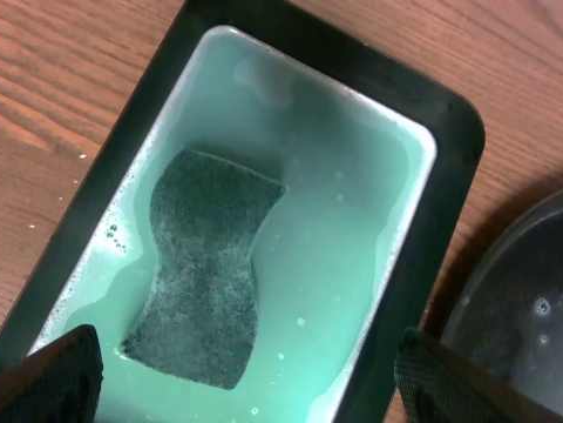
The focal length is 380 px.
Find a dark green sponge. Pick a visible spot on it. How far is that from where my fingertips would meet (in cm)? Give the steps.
Where the fingertips would meet: pixel (246, 347), depth: about 9.5 cm
Dark green sponge: pixel (190, 340), depth: about 18.9 cm
Ahead = object depth - fingertip depth = 18.9 - 9.5 = 9.4 cm
Right of the fingertips: about -2.9 cm
Down from the fingertips: about 3.0 cm
Straight-line distance = sqrt(ahead^2 + right^2 + down^2) = sqrt(9.4^2 + (-2.9)^2 + 3.0^2) = 10.3 cm
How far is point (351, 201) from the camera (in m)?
0.239
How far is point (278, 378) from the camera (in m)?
0.222
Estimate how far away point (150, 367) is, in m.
0.185
